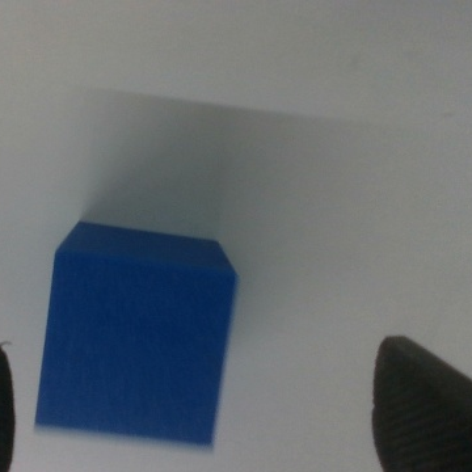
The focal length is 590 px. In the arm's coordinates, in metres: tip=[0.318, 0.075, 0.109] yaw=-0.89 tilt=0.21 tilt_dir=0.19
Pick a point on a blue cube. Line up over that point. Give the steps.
Blue cube: pixel (139, 333)
Going straight down, the gripper lands at: (169, 316)
Offset right in the image ≈ -0.008 m
Offset up in the image ≈ -0.004 m
Image right, in the arm's axes = (cos(yaw), sin(yaw)) = (cos(-0.89), sin(-0.89)) = (0.629, -0.777)
Image up, in the arm's axes = (-sin(yaw), cos(yaw)) = (0.777, 0.629)
Move = offset right · image right + offset up · image up = -0.008 · (0.629, -0.777) + (-0.004) · (0.777, 0.629) = (-0.008, 0.004) m
New position = tip + move = (0.318, 0.075) + (-0.008, 0.004) = (0.310, 0.079) m
Distance to move = √((-0.008)² + 0.004²) = 0.009 m
Lined up to begin with (within 0.02 m)? 0.009 < 0.02, so yes
